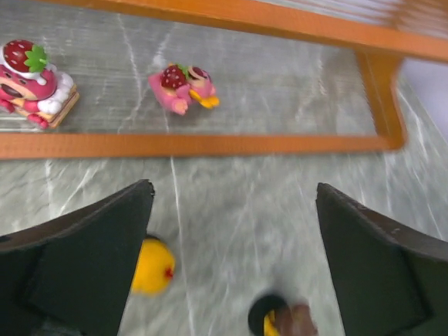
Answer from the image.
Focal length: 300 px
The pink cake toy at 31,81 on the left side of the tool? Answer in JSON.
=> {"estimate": true}
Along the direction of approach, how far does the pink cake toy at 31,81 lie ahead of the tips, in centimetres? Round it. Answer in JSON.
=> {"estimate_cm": 8}
